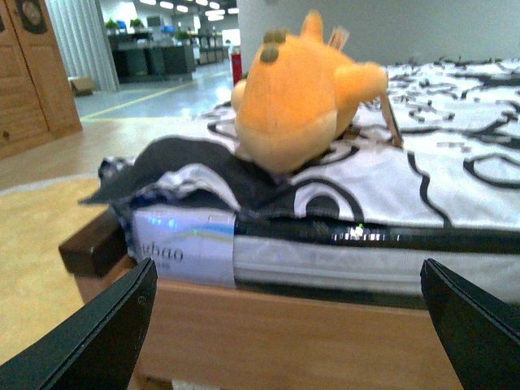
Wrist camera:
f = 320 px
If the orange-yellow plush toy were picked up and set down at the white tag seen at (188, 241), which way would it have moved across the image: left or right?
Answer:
left
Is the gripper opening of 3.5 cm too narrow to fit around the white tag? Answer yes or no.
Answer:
yes
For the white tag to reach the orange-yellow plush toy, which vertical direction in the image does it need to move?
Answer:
up
